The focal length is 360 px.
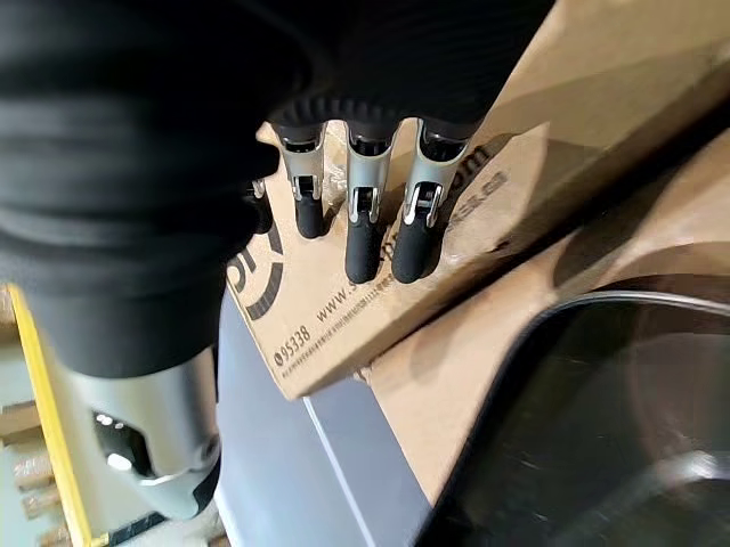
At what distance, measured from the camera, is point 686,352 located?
0.421 ft

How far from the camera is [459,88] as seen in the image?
0.072 m

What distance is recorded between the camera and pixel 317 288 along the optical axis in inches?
7.22

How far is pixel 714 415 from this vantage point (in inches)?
4.96

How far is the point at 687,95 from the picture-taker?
0.103 metres

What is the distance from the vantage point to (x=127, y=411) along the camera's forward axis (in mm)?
66

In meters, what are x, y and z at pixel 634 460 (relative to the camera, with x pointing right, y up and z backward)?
(0.116, -0.069, -0.146)

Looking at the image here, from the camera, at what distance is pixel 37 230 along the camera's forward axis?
0.048m

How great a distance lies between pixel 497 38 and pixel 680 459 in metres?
0.166

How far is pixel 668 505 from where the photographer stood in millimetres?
139

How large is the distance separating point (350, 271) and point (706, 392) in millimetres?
137

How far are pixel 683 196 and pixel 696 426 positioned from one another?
0.275 feet

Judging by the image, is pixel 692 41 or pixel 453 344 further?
pixel 453 344

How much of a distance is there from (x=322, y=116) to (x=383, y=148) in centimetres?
4.4

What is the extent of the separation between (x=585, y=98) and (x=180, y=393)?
0.141 metres

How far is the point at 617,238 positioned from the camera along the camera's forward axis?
0.130 m

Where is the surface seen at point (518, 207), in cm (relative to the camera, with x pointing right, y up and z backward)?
(6.0, 2.9, -12.8)

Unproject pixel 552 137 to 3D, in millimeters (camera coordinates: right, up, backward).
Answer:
(68, 51, -120)

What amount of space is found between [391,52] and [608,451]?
173 millimetres

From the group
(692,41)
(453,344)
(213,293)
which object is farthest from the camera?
(453,344)

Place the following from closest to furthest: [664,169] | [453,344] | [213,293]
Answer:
[213,293]
[664,169]
[453,344]

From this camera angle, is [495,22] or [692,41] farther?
[692,41]
